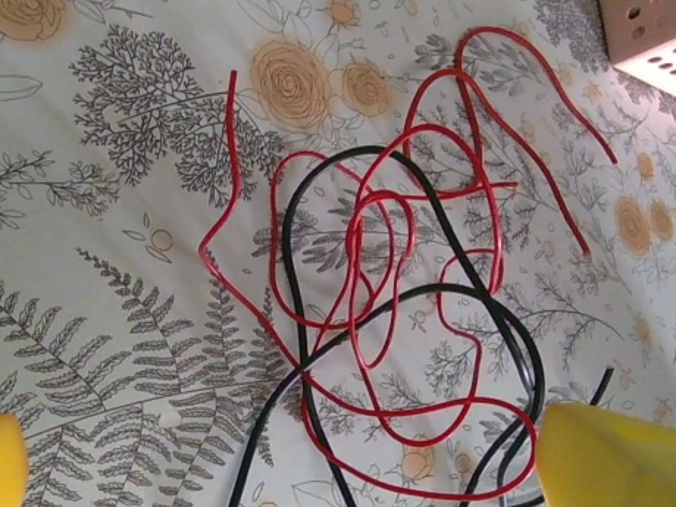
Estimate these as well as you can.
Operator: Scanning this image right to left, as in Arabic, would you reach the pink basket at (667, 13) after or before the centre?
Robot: before
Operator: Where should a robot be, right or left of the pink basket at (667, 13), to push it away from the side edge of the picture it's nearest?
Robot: right
